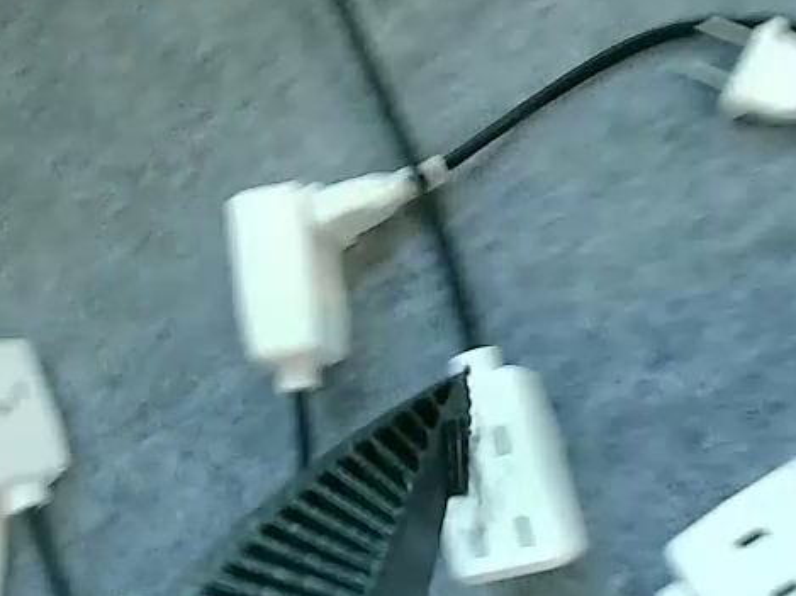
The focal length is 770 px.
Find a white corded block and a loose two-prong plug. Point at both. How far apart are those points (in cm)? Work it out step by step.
White corded block: pixel (511, 471), depth: about 20.2 cm
Loose two-prong plug: pixel (791, 77), depth: about 21.6 cm
Gap across the image: about 13.3 cm
Depth gap = 21.6 - 20.2 = 1.4 cm
Total distance = sqrt(gap across the image^2 + depth gap^2) = sqrt(13.3^2 + 1.4^2) = 13.4 cm
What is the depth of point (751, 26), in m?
0.235
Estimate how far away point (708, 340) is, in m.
0.210
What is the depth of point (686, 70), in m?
0.238
